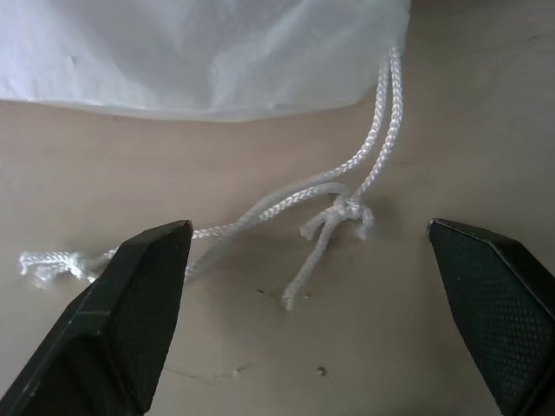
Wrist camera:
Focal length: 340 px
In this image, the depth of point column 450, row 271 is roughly 92mm.
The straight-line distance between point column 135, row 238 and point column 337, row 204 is 57mm.
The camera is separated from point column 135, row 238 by 81mm.
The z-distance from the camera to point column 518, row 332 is 67mm.
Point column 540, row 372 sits 65mm from the camera.
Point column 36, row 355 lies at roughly 61mm from the camera.
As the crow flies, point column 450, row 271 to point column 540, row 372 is 31mm.
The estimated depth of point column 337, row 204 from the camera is 104mm.
